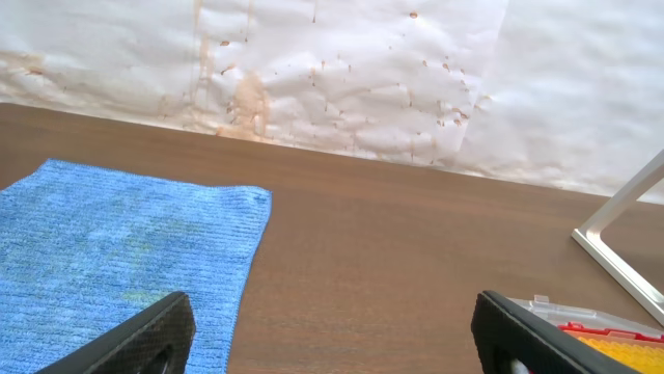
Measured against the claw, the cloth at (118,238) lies left.
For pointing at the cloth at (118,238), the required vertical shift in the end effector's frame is down.
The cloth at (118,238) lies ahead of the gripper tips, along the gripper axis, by 199 millimeters.
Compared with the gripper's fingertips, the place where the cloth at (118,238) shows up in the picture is higher.
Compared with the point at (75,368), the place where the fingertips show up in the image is higher.
